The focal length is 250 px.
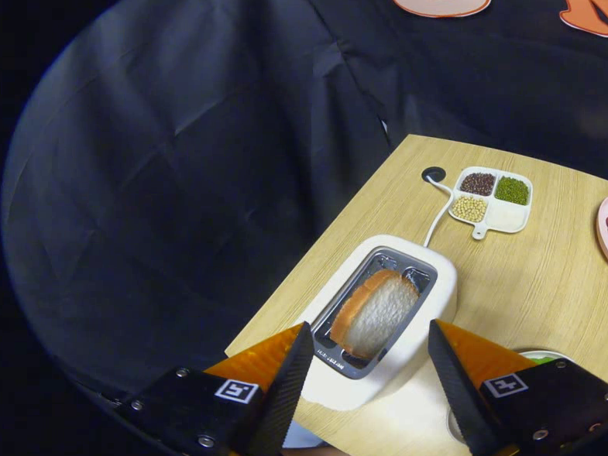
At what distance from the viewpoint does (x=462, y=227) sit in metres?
0.39

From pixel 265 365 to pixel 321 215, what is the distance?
0.91 metres

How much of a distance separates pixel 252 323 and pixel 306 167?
2.090 ft

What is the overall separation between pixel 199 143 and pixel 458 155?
68.6 centimetres

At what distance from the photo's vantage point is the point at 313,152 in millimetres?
892

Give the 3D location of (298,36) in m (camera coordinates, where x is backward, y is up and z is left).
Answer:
(-0.591, 0.695, 0.074)

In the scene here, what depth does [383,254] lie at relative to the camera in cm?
26.0

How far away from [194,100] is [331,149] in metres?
0.53

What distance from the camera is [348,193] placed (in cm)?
99.5

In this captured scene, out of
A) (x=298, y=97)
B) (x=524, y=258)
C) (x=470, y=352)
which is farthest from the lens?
(x=298, y=97)

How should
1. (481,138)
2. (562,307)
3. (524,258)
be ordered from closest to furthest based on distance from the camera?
(562,307) < (524,258) < (481,138)

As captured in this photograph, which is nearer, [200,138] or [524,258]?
[524,258]

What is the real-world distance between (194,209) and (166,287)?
0.30 metres

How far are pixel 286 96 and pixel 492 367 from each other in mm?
886

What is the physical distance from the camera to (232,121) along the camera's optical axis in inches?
26.22

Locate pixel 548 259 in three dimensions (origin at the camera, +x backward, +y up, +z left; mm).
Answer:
(-262, -65, -382)

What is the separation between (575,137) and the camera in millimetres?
293

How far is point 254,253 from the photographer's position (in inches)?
34.02

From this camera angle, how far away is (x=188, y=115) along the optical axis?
0.58 m

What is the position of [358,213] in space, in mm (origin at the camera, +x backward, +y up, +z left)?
(-552, 37, -121)

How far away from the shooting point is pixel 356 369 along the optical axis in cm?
19.6

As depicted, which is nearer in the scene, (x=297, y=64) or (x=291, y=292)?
(x=291, y=292)

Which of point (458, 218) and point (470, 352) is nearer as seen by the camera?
point (470, 352)
